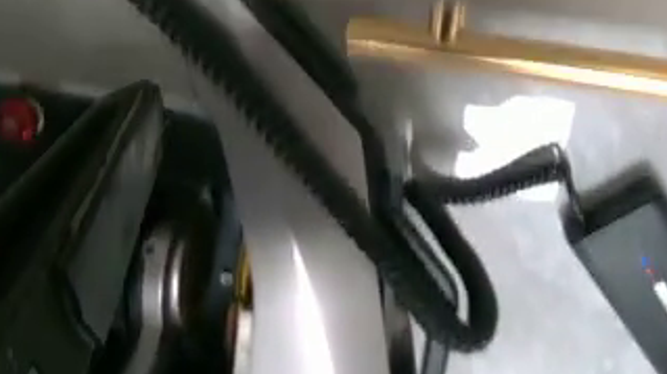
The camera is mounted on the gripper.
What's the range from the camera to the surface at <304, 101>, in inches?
Looks like 15.9 inches.

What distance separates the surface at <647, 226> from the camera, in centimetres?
I'd say 61.8 centimetres.

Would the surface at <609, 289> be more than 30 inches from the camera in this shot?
No

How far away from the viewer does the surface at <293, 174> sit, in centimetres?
41.5 centimetres from the camera.

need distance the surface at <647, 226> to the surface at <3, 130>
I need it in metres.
Roughly 0.535 metres in a straight line.

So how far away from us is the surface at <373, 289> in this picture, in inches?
18.3 inches or so.

